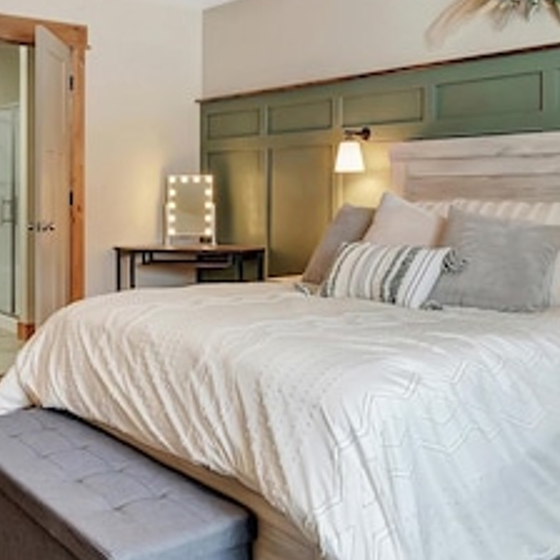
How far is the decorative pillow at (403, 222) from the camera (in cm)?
340.7
